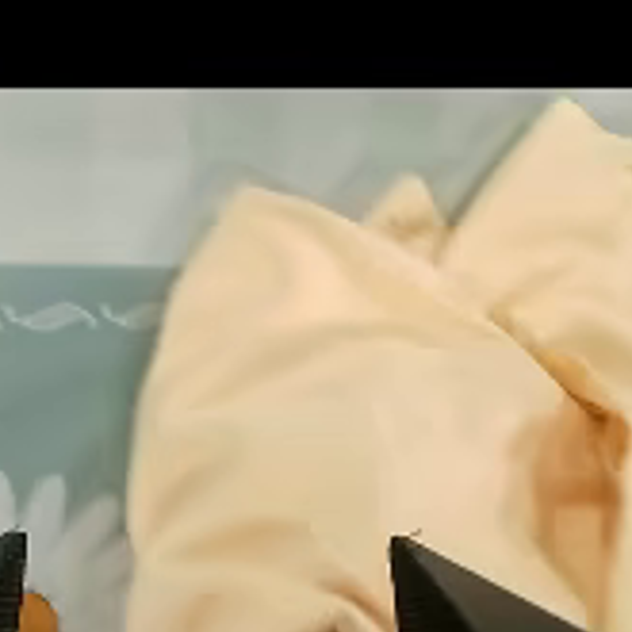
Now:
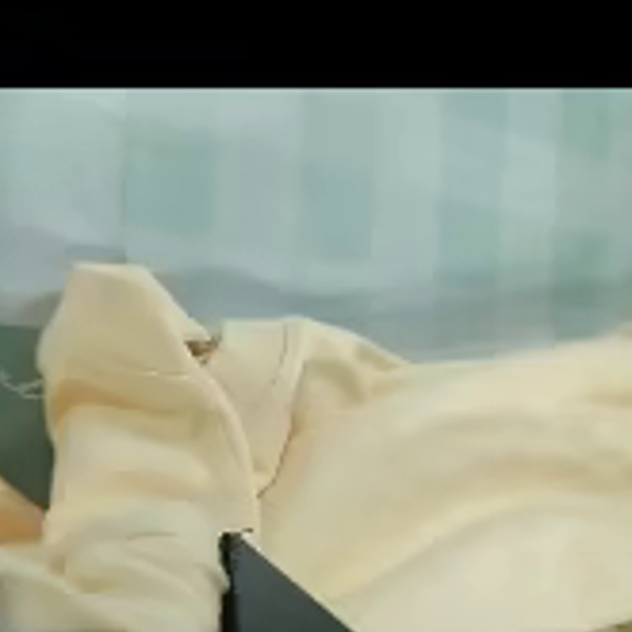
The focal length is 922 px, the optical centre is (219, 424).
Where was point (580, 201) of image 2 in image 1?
out of view
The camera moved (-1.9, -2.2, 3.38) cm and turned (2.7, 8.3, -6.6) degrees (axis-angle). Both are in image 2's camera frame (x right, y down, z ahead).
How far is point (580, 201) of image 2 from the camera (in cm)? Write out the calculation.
In image 1: out of view, so can't triangulate
Estimated depth ≈ 44.4 cm
